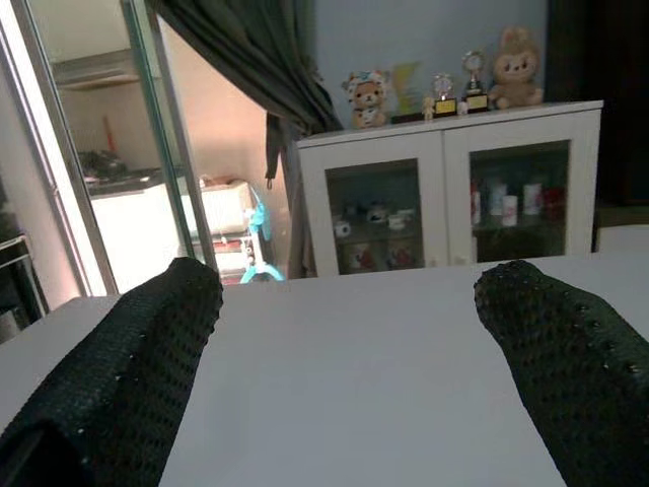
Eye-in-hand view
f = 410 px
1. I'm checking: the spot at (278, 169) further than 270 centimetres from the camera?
no
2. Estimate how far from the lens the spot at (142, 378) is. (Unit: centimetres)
6.5
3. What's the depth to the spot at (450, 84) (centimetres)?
115.4
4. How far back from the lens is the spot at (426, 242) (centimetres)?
104.3
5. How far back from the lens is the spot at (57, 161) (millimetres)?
1460
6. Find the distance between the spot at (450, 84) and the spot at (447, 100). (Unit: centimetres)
5.1
